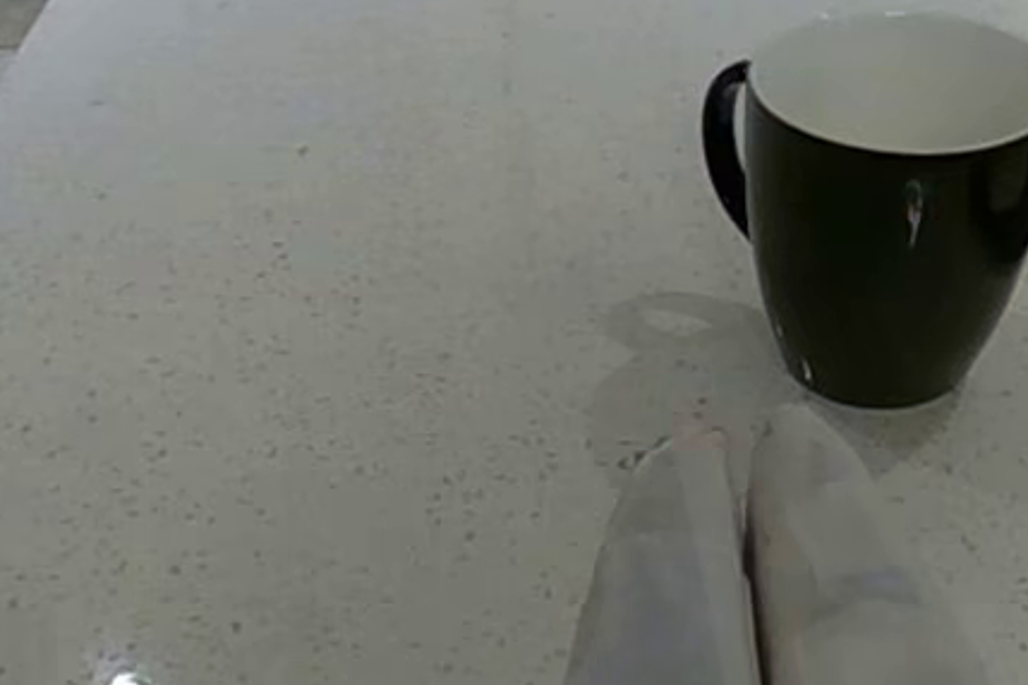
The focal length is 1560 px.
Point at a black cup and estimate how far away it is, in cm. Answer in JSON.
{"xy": [887, 178], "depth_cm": 41.4}
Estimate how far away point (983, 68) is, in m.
0.462
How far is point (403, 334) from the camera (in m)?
0.520
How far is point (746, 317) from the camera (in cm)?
52.4
